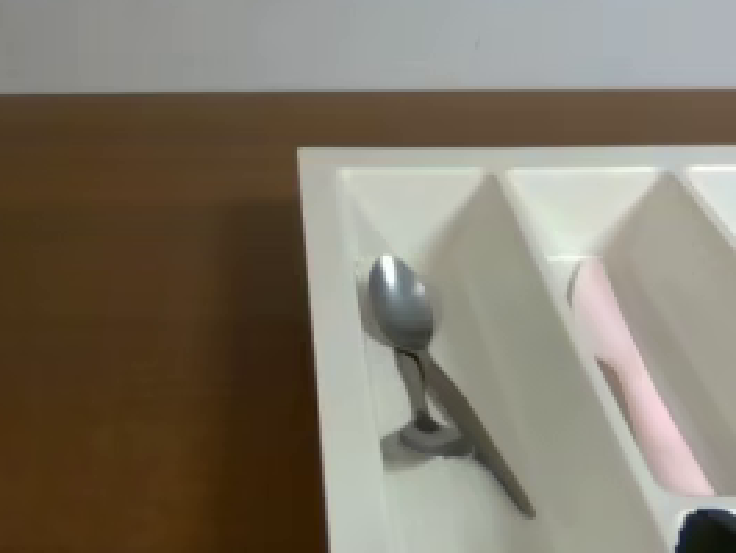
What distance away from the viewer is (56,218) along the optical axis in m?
0.463

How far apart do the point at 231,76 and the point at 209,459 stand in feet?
1.102

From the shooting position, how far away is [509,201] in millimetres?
408

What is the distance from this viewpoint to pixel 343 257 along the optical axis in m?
0.362

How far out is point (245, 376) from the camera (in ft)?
1.212

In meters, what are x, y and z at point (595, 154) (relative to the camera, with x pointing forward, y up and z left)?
(0.440, 0.058, -0.105)

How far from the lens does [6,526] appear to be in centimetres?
29.7

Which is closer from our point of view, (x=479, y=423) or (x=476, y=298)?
(x=479, y=423)

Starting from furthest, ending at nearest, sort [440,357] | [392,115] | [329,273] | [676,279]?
[392,115], [676,279], [440,357], [329,273]

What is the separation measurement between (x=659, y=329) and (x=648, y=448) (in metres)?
0.075

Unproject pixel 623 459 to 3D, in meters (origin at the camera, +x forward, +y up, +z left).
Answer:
(0.285, -0.055, -0.075)

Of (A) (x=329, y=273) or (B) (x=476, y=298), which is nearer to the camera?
(A) (x=329, y=273)

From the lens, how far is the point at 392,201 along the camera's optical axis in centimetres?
42.6

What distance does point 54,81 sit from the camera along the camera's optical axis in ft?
1.919

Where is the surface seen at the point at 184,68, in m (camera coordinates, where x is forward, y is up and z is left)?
(0.590, 0.140, 0.123)

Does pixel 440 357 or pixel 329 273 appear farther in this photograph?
pixel 440 357

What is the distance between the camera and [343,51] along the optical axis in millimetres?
596

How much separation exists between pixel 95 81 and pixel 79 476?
348mm

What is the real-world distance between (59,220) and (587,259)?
26.7 cm

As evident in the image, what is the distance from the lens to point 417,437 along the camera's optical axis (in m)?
0.345

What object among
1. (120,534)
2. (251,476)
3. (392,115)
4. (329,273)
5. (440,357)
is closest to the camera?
(120,534)

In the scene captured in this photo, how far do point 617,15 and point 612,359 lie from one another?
0.986 feet

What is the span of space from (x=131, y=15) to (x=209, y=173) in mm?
140
